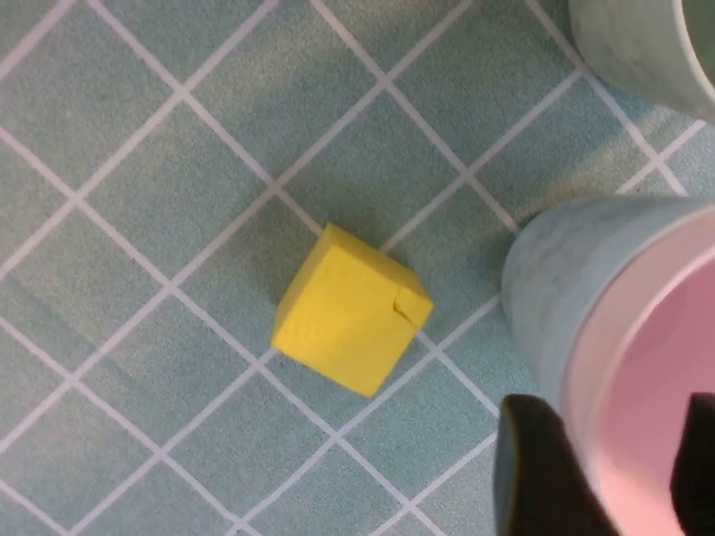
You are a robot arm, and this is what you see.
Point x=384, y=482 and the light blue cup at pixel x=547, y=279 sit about eleven centimetres from each other.
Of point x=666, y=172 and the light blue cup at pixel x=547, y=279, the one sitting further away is point x=666, y=172.
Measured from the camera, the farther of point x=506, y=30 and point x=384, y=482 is point x=384, y=482.
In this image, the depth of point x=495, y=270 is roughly twenty-three centimetres.
